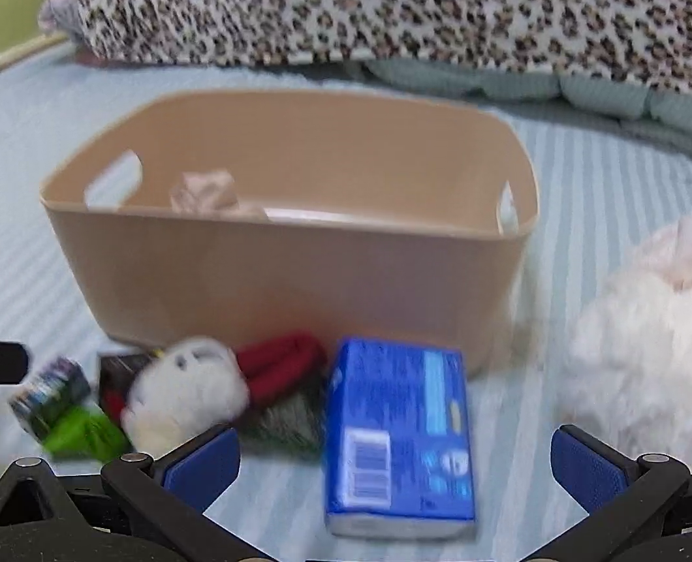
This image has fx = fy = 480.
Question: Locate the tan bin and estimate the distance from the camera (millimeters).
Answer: (x=288, y=277), 236 mm

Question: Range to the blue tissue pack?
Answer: 213 mm

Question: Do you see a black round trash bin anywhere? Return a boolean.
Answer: false

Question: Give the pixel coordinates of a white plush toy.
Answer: (x=186, y=396)

